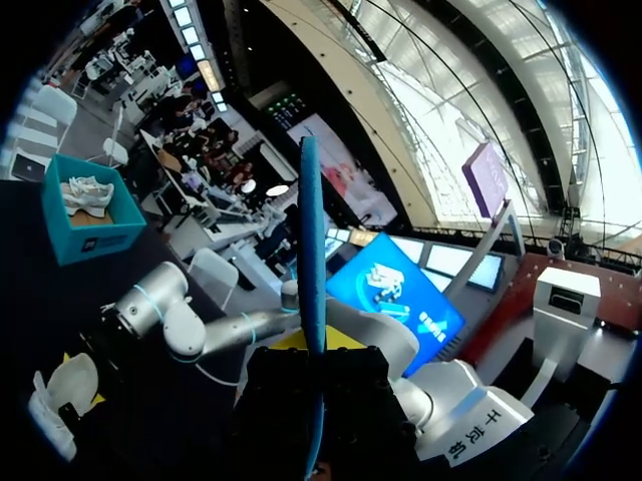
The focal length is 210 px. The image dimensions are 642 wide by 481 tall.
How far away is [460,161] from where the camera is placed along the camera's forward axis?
12.199ft

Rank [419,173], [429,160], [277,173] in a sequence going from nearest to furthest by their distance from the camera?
[429,160] → [419,173] → [277,173]

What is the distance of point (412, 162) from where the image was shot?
511.4cm

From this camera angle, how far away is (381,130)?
4851 mm

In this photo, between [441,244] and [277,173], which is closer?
[441,244]

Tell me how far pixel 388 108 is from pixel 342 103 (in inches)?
48.21

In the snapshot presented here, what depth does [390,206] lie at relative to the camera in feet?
20.034

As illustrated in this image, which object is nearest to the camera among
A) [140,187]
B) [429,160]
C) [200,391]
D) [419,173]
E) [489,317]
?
[200,391]

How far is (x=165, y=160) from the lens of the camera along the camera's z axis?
5.016 ft

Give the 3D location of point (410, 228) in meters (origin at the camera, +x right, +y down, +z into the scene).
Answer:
(2.803, -0.501, 6.092)

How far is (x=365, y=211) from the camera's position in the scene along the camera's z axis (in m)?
6.020

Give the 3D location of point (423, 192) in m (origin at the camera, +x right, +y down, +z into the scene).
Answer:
(2.934, -1.474, 5.338)

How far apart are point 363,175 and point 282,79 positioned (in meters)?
3.984

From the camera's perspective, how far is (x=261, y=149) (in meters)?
5.600

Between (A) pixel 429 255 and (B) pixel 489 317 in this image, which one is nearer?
(B) pixel 489 317

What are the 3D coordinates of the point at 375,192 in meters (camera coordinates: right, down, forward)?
(1.656, -1.544, 5.977)

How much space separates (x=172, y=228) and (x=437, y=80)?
17.219ft

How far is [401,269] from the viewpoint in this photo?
1539 millimetres

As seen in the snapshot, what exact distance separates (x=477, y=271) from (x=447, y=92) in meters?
3.482

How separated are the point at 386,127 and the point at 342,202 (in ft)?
8.168

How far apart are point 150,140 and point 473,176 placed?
3.273 metres

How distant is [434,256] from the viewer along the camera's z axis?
3412 mm

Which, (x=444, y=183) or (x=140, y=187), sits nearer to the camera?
(x=140, y=187)
